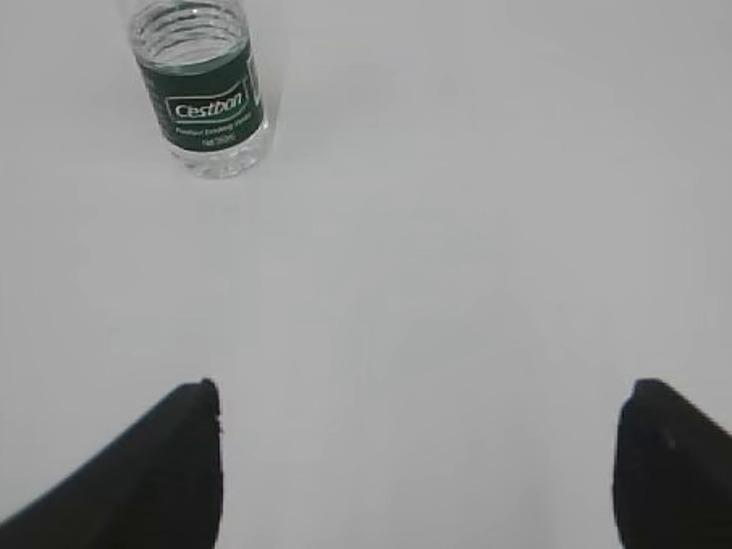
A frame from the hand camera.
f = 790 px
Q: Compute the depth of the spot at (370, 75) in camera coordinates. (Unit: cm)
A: 47.4 centimetres
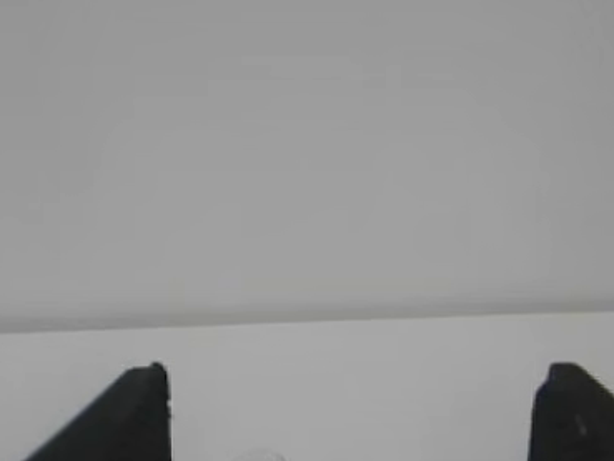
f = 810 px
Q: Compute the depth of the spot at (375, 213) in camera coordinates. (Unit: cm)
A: 63.1 centimetres
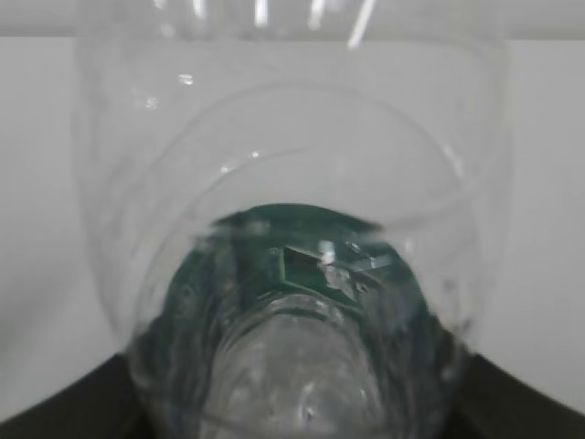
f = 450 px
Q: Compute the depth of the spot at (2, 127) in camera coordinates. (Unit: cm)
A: 30.3 centimetres
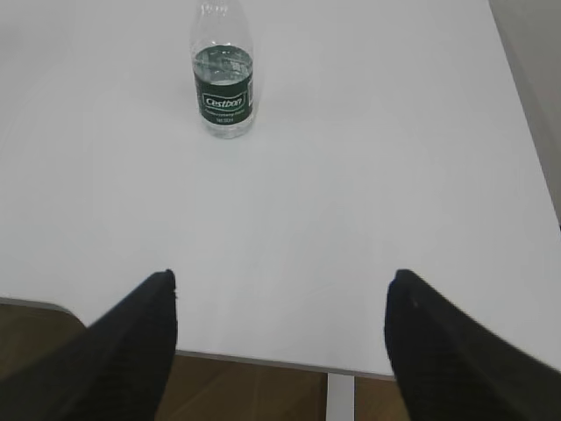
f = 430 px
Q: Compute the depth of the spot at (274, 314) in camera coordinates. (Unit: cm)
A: 33.7 centimetres
